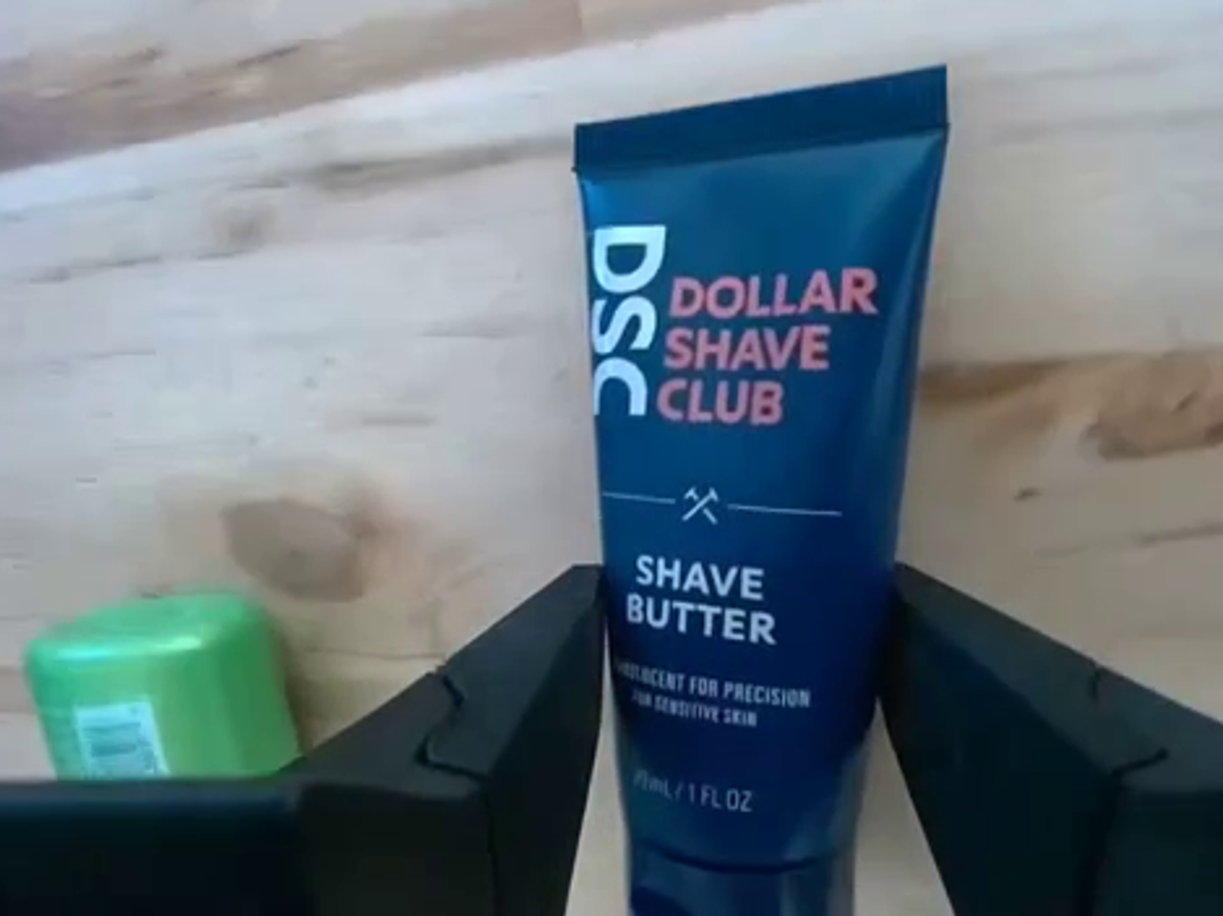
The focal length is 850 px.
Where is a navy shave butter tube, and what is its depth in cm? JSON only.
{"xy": [752, 447], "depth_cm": 9.1}
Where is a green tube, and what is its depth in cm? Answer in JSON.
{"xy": [152, 687], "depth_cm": 12.1}
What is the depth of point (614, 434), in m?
0.097
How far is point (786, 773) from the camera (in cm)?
9.6
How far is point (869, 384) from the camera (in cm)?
8.7
